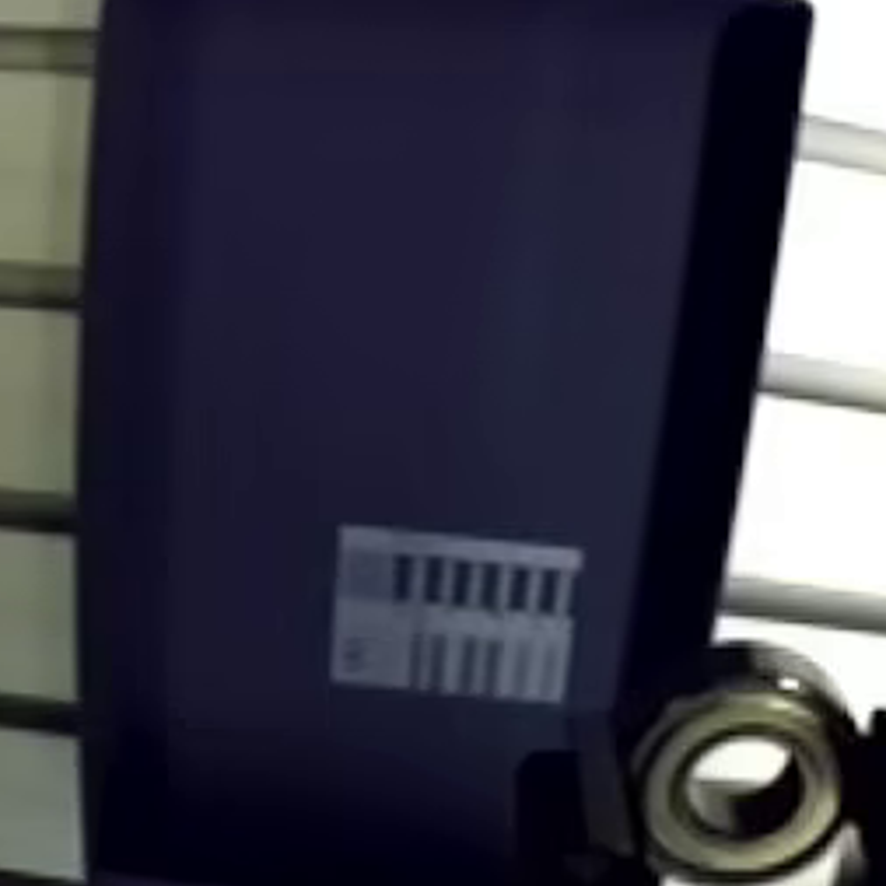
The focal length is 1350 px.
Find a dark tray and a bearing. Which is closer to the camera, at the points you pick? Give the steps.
Dark tray: pixel (397, 344), depth ≈ 26.1 cm
Bearing: pixel (744, 768), depth ≈ 18.3 cm
Comparison: 18.3 < 26.1
Closer to the camera: bearing
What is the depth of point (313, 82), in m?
0.241
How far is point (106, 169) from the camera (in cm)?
22.7
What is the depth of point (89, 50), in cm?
24.7
